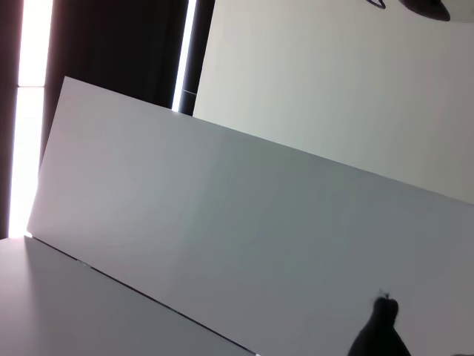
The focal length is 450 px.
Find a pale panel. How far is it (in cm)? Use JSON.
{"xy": [221, 222], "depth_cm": 87.4}
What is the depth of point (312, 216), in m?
0.803
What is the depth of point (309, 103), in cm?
255.0
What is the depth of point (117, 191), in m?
0.976
